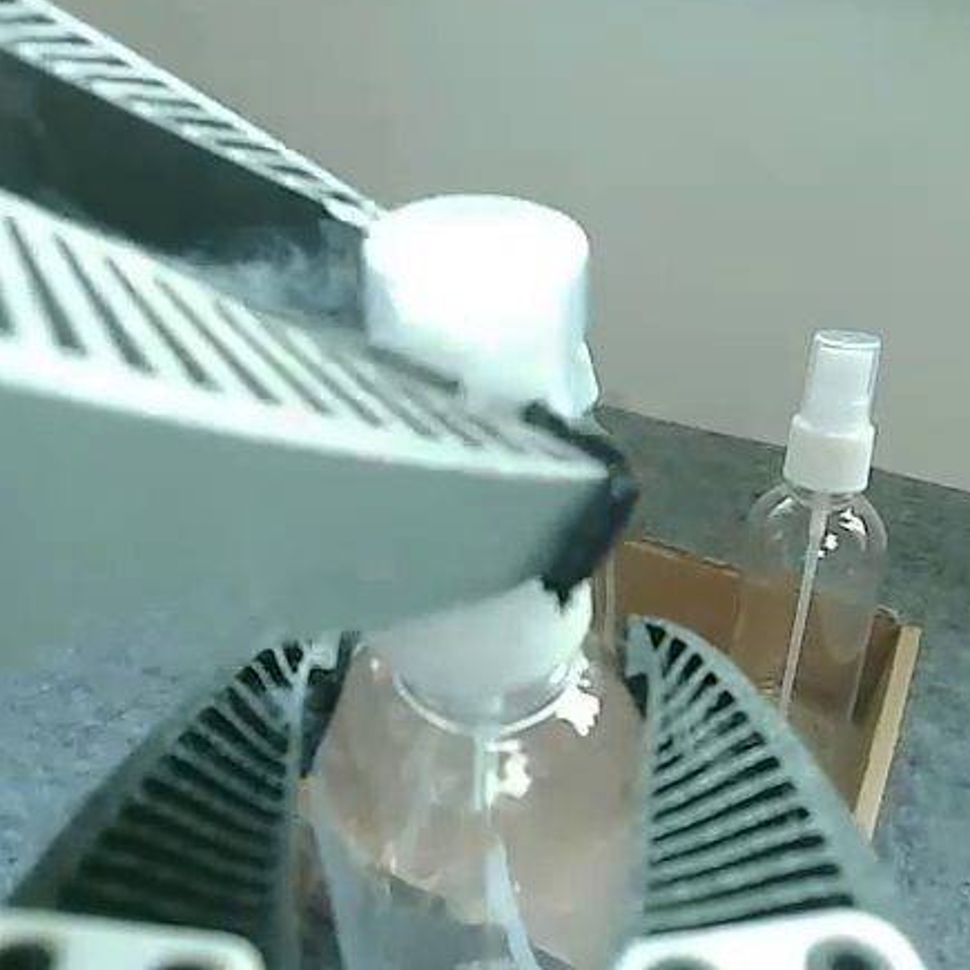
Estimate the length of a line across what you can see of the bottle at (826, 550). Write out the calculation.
True size: about 3.9 cm
Edge pixels: (745, 536), (884, 560)
Size in the image = sqrt((884 - 745)^2 + (560 - 536)^2) = 141 px
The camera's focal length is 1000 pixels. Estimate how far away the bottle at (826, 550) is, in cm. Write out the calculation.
Depth = focal length * true size / size in the image = 1000 * 3.9 / 141 = 27.7 cm
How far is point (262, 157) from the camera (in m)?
0.10
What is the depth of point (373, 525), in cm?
7.2
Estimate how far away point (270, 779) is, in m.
0.10
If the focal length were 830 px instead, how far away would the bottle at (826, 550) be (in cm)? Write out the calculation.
Depth = focal length * true size / size in the image = 830 * 3.9 / 141 = 23.0 cm
